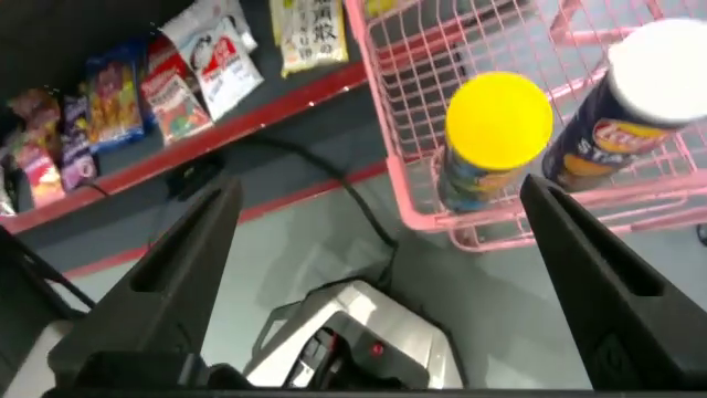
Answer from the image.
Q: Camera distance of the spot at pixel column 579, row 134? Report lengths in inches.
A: 11.9 inches
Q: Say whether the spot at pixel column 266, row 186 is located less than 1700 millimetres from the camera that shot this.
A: yes
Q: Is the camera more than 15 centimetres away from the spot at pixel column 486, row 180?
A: yes
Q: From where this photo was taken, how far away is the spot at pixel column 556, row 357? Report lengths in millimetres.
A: 894 millimetres
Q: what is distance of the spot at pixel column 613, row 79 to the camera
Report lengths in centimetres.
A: 23.6 centimetres
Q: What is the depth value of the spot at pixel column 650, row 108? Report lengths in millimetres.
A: 225 millimetres
